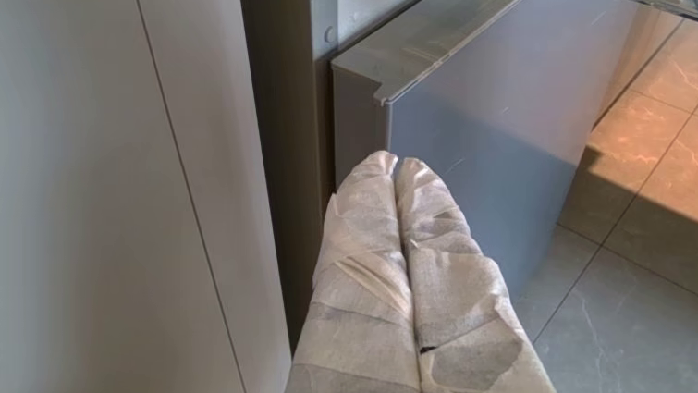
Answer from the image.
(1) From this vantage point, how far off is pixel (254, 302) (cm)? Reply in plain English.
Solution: Roughly 53.1 cm from the viewpoint.
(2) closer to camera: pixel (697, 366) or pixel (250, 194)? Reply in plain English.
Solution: Pixel (250, 194) is the nearer one.
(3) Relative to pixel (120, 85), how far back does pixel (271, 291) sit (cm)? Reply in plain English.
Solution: Looks like 24.1 cm.
